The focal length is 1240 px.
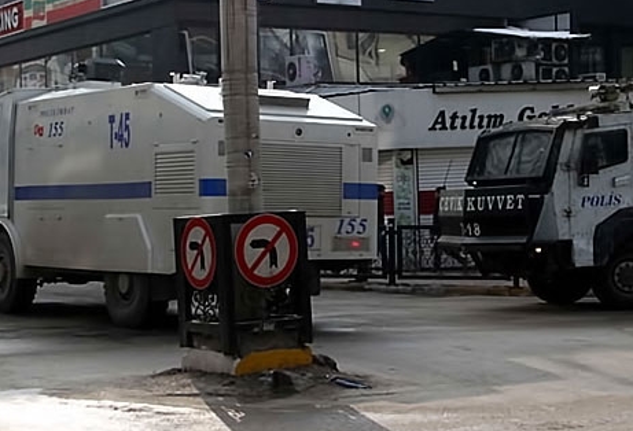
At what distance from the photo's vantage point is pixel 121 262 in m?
15.4

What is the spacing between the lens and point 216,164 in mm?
14254

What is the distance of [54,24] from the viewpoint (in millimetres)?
37279

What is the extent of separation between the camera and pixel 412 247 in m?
24.9

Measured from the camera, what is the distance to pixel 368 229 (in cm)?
1554

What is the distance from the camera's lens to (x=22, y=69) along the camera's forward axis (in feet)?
130

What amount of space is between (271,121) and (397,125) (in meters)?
13.7

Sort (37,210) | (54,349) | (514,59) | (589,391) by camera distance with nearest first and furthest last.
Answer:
(589,391) < (54,349) < (37,210) < (514,59)

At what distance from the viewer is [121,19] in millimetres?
34409

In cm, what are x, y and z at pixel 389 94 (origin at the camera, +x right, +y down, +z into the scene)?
(167, -279, 2835)

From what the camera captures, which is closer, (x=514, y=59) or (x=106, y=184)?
(x=106, y=184)

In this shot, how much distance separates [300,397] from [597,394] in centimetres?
246

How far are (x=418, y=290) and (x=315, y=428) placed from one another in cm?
1387

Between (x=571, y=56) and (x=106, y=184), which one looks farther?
(x=571, y=56)

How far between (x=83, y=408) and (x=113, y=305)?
6.30 m

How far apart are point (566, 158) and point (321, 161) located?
155 inches

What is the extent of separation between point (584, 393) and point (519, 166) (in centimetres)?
755

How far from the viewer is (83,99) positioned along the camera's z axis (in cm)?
1637

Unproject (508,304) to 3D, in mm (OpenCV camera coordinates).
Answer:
(3016, 1391, 19413)

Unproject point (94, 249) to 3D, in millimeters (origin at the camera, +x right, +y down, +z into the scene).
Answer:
(-2835, 427, 15965)

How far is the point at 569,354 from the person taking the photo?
12.6m

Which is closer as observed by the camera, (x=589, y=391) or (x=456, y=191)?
(x=589, y=391)

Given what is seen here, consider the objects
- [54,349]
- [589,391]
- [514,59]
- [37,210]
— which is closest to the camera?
[589,391]
